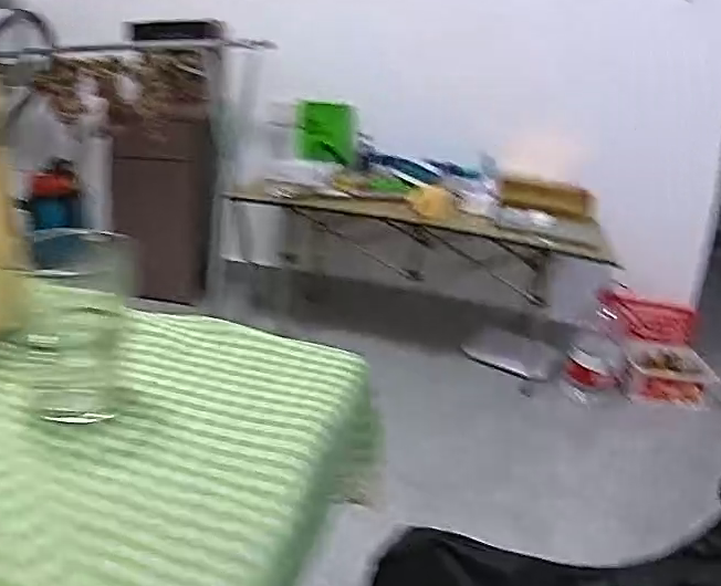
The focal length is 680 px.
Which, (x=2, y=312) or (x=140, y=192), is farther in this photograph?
(x=140, y=192)

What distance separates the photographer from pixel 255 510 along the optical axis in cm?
33.7

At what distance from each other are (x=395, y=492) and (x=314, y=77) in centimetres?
148.2

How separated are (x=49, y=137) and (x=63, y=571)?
2.72 m

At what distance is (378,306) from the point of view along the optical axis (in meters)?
2.56

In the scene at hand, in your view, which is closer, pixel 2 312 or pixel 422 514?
pixel 2 312

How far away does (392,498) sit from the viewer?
1537 millimetres

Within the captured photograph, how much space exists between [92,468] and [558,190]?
208.5 centimetres

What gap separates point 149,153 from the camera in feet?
7.24

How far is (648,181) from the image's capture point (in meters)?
2.21

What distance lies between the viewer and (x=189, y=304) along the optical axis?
2.40 m

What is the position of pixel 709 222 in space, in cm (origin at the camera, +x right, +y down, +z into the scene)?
(125.3, -29.2, 219.9)

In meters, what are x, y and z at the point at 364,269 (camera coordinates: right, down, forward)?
(0.016, -0.088, 2.525)

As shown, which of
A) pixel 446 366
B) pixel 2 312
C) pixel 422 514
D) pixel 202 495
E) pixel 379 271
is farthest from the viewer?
pixel 379 271

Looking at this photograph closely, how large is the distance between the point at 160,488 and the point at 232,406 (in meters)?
0.10

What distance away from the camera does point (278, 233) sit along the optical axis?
2538 millimetres

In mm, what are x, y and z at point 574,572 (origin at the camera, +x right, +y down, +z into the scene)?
(246, 287, 674)

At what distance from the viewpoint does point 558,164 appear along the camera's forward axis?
227.0 cm

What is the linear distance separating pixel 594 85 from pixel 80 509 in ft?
7.32

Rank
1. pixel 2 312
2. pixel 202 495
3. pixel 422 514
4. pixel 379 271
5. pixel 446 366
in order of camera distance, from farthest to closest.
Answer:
pixel 379 271, pixel 446 366, pixel 422 514, pixel 2 312, pixel 202 495

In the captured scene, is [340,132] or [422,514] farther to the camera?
[340,132]

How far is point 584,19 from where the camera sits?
2.09m

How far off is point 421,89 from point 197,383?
2.02 meters
